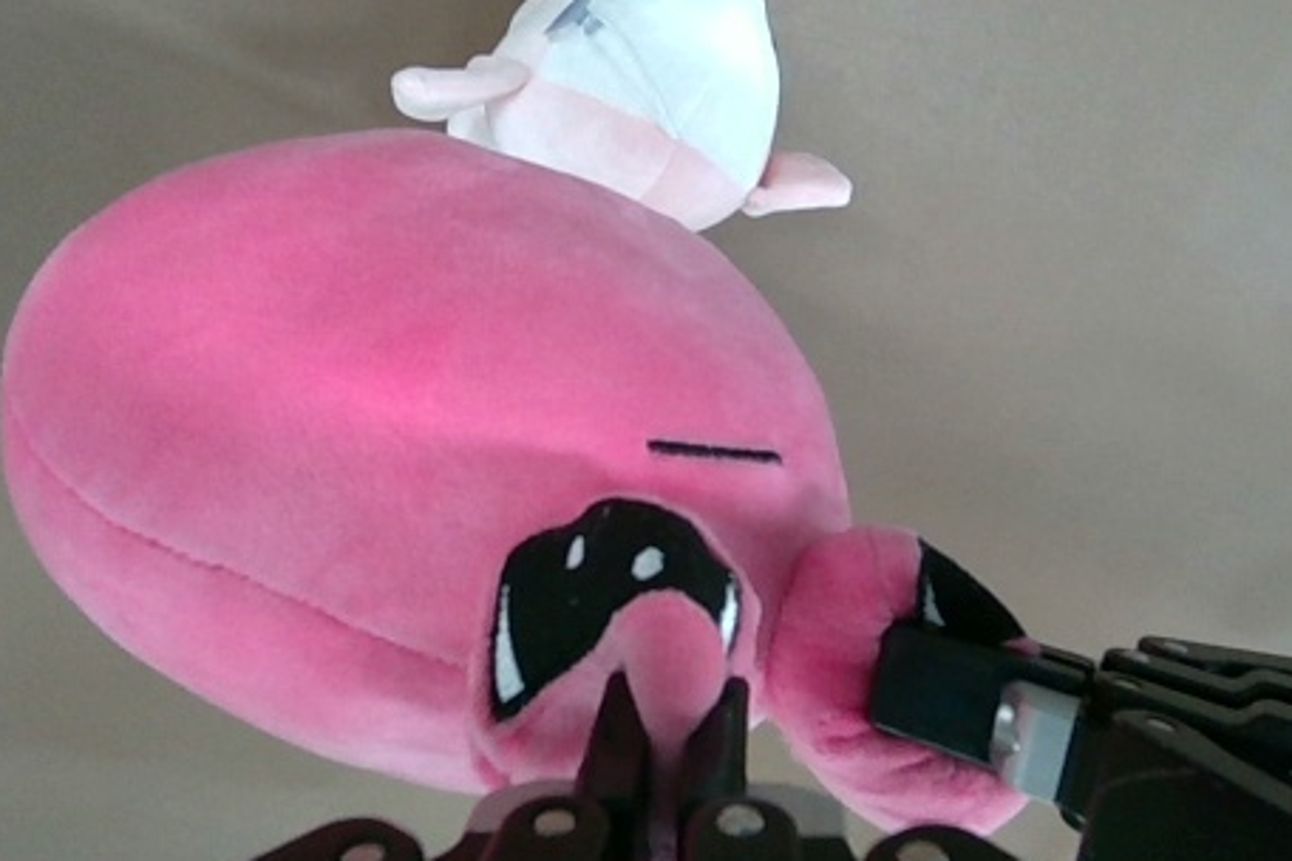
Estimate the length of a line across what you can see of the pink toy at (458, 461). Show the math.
True size ≈ 15.0 cm
Edges: (4, 423), (845, 495)
Apparent size = sqrt((845 - 4)^2 + (495 - 423)^2) = 844 px
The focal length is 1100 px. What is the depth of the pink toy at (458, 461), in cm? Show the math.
Depth = focal length * true size / apparent size = 1100 * 15.0 / 844 = 19.5 cm
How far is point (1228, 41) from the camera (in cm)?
62.5
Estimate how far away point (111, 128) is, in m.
0.45
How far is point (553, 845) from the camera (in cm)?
11.4
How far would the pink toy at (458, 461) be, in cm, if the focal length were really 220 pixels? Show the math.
Depth = focal length * true size / apparent size = 220 * 15.0 / 844 = 3.9 cm
